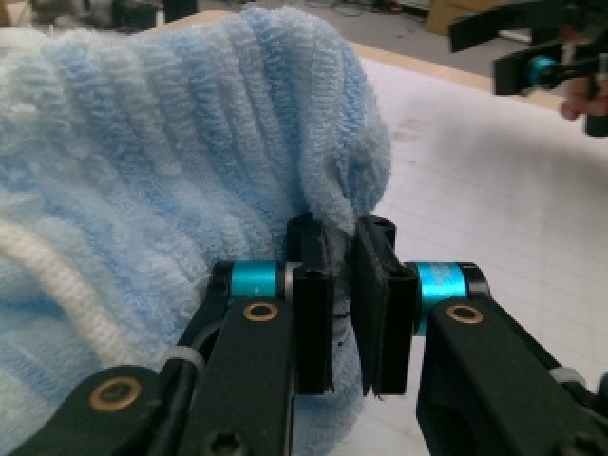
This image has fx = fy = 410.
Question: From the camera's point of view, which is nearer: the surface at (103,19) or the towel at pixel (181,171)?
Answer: The towel at pixel (181,171) is nearer.

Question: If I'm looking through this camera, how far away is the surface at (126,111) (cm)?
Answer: I'd say 9.3 cm.

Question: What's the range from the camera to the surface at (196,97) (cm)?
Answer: It's roughly 9.7 cm from the lens.

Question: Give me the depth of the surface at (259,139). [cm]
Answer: Estimated at 10.4 cm.

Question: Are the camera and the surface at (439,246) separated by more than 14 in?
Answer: nope

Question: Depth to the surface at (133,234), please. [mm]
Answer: Estimated at 97 mm.

